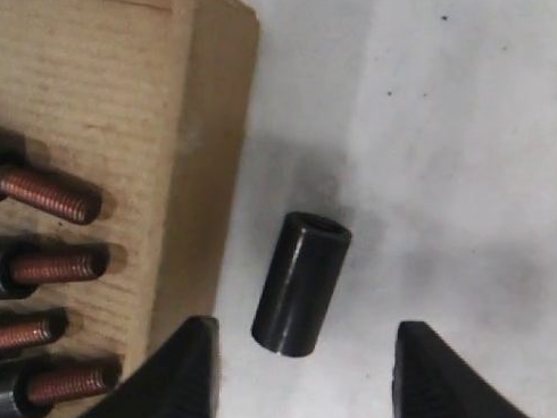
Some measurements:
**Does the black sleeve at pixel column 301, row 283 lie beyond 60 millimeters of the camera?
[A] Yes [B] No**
[A]

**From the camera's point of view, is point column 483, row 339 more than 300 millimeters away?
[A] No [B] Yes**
[A]

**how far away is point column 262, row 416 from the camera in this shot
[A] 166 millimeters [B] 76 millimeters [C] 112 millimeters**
[A]

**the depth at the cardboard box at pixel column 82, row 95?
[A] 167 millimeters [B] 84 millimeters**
[A]

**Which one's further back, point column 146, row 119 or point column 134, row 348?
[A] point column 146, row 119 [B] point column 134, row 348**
[A]

